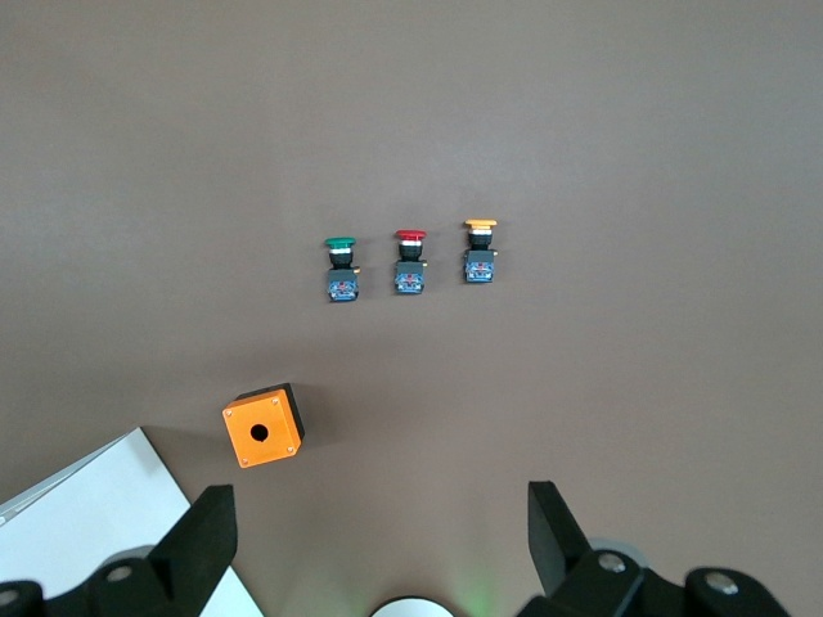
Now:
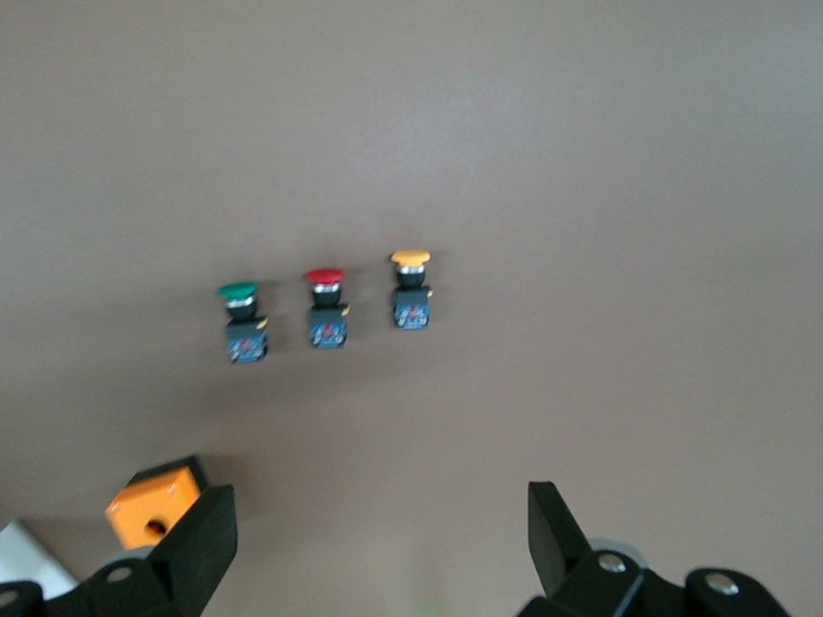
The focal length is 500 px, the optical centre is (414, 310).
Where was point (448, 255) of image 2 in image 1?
[511, 225]
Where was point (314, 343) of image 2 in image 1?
[398, 289]
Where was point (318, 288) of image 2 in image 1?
[404, 243]
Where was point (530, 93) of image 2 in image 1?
[584, 97]
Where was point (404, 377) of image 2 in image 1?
[468, 327]
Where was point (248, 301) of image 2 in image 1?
[347, 250]
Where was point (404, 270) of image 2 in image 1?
[475, 232]
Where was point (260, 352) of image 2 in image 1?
[353, 294]
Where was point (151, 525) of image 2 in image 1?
[256, 428]
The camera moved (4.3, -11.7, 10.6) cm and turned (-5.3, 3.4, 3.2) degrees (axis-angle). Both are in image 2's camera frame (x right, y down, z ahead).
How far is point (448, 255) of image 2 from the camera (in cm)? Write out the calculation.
Same point in image 1: (511, 225)
Lens distortion: small
Without the rotation = (511, 225) rotated by (5.3, -3.4, -3.2) degrees = (476, 173)
Parallax in y = 173 − 255 = -82 px
Pixels from centre = 173 − 310 = -137 px
Depth = (focal length × move down − pixels from centre × move ahead) / parallax = (500 × (-11.7) − (-137) × 10.6) / (-82) = (-5850 − (-1452.2)) / (-82) = -4397.8 / (-82) = 53.6 cm
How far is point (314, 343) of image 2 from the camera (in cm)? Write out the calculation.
Same point in image 1: (398, 289)
Lens distortion: small
Without the rotation = (398, 289) rotated by (5.3, -3.4, -3.2) degrees = (365, 244)
Parallax in y = 244 − 343 = -99 px
Pixels from centre = 244 − 310 = -66 px
Depth = (focal length × move down − pixels from centre × move ahead) / parallax = (500 × (-11.7) − (-66) × 10.6) / (-99) = (-5850 − (-699.6)) / (-99) = -5150.4 / (-99) = 52.0 cm
